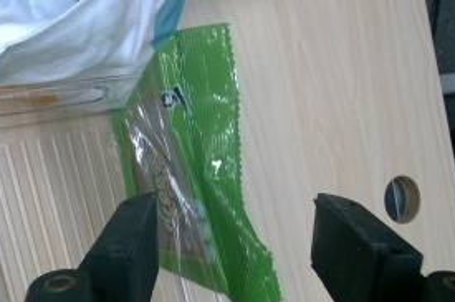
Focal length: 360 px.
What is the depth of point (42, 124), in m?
0.256
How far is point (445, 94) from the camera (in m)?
1.224
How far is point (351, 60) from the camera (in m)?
0.347
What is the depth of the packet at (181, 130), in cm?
15.2
